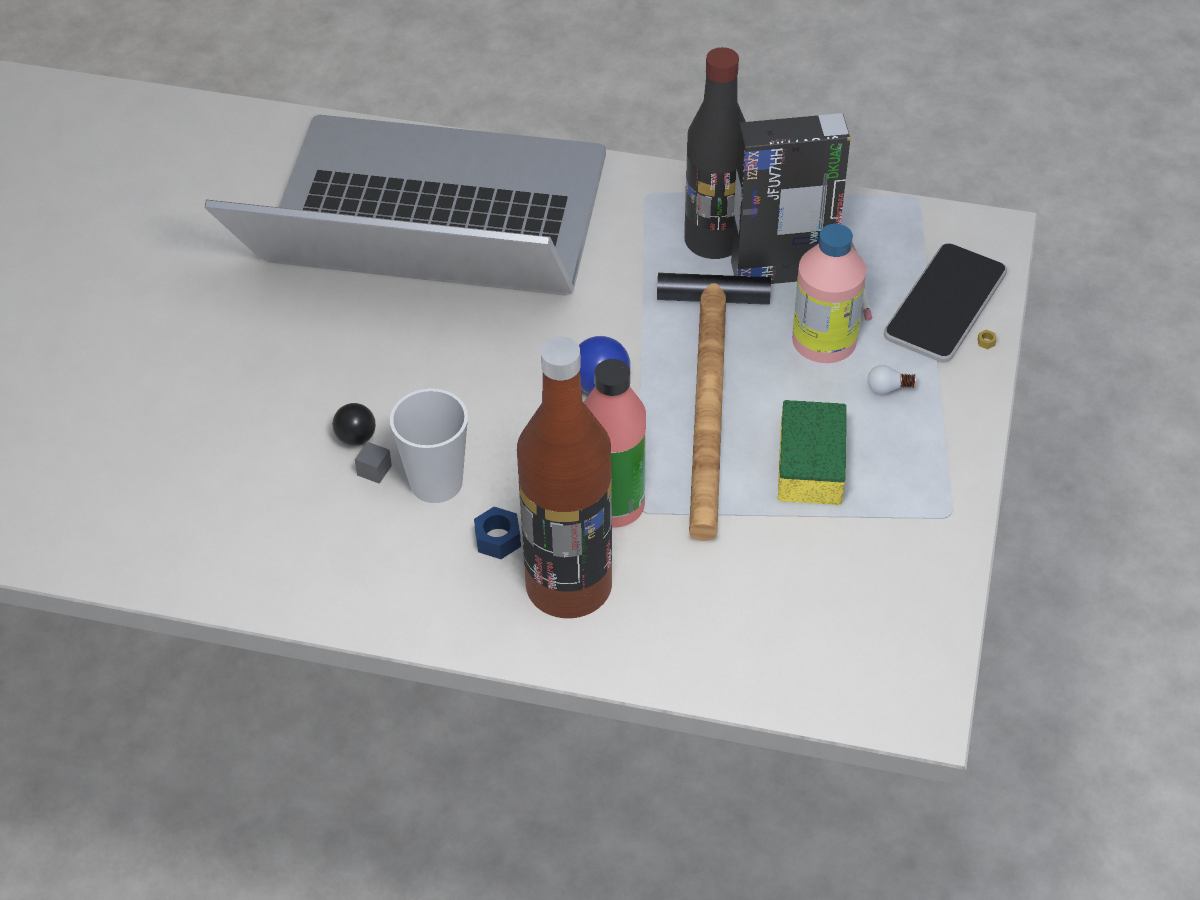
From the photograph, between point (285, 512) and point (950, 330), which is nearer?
point (285, 512)

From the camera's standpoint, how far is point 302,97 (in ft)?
10.27

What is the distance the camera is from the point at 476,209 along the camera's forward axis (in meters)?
2.04

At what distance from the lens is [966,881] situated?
226.6 cm

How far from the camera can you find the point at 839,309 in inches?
73.30

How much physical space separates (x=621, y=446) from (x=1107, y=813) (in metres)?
0.93

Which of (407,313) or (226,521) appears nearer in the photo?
(226,521)

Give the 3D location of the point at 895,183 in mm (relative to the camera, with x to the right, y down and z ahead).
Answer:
(440, -396, 2993)

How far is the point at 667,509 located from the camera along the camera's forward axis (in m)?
1.81

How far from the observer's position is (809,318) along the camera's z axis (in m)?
1.88

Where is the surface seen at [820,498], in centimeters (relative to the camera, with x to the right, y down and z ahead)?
(19.8, 4.3, 180.2)

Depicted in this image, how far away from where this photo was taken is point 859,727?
1663 mm

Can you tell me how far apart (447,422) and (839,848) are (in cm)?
79.8

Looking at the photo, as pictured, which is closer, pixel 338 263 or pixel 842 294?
pixel 842 294

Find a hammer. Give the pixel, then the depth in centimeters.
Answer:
(709,378), 187.4 centimeters

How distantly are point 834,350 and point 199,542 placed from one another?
2.020 feet

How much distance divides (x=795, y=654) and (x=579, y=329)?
0.42 meters

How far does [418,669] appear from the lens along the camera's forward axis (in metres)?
1.71

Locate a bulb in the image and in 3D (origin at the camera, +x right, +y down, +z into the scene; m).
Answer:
[888, 379], at (0.269, -0.066, 1.874)
